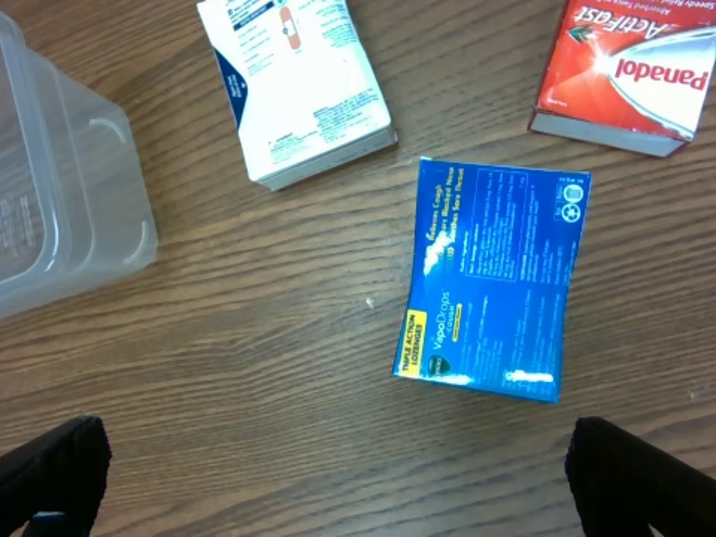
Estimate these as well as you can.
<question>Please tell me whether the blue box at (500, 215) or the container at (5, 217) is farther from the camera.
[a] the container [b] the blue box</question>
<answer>a</answer>
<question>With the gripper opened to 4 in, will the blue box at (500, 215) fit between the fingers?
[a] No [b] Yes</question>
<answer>b</answer>
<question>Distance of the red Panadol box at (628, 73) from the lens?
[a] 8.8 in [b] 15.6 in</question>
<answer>a</answer>
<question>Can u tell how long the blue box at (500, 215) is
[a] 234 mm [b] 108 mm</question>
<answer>b</answer>
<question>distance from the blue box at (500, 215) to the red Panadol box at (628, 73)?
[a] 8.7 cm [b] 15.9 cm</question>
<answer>a</answer>
